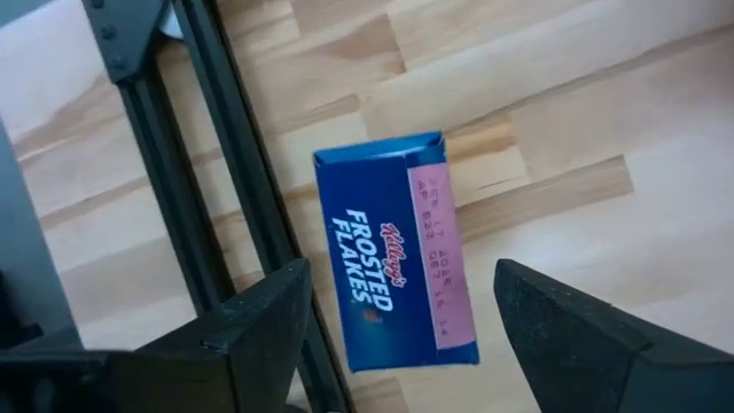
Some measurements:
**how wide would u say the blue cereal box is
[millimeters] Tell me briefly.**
To grasp the blue cereal box, the gripper must open about 39 mm.

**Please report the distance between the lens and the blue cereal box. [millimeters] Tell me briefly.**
Looking through the camera, the blue cereal box is about 107 mm away.

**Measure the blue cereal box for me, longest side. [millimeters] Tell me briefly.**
From one end to the other, the blue cereal box is roughly 68 mm.

